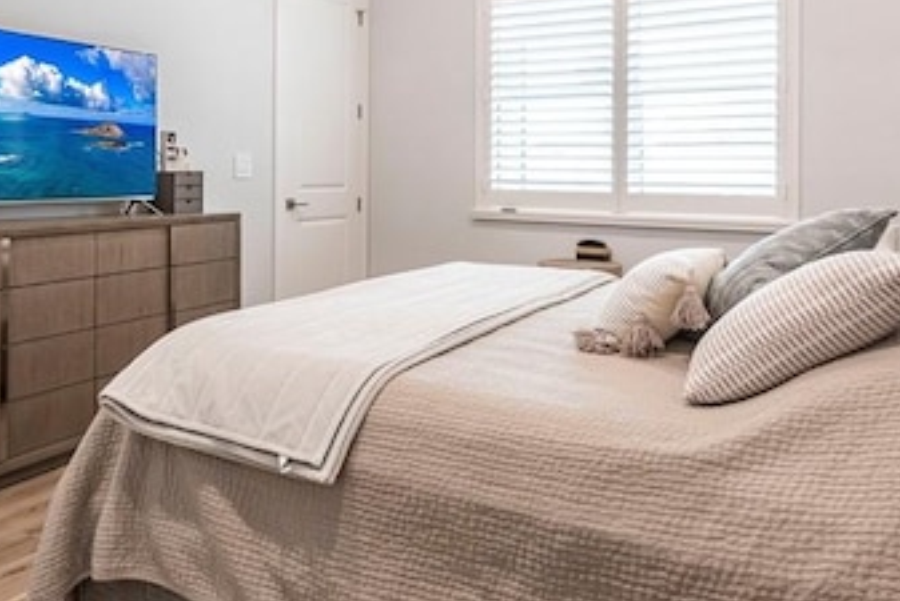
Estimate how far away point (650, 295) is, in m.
1.791
